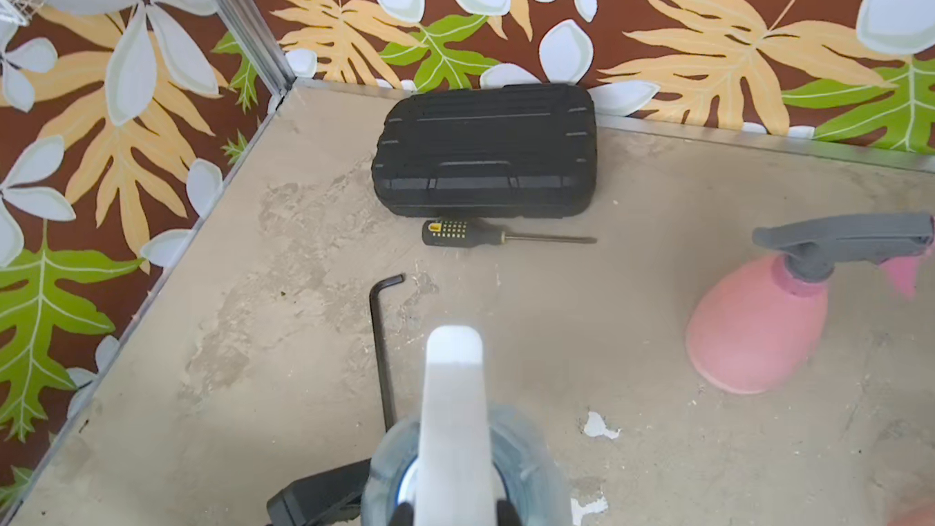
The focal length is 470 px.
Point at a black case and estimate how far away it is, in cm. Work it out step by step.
Pixel: (477, 151)
Opposite edges: (376, 150), (596, 150)
Size in the image = 596 - 376 = 220 px
Actual size ≈ 24.2 cm
Distance = focal length · actual size / size in the image = 470 · 24.2 / 220 = 51.7 cm
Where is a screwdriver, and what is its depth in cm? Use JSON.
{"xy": [445, 232], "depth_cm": 52.0}
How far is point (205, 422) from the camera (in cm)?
51.0
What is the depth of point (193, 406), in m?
0.523
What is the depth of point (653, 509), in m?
0.381
